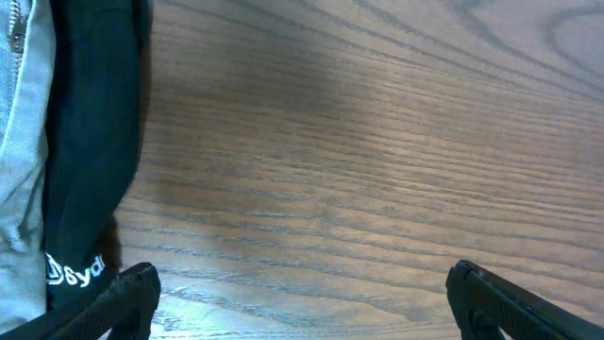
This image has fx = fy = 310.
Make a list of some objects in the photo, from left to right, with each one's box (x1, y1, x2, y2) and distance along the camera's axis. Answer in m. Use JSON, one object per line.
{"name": "light blue denim garment", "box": [0, 0, 56, 333], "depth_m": 0.138}
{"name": "black cloth", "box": [43, 0, 149, 310], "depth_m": 0.161}

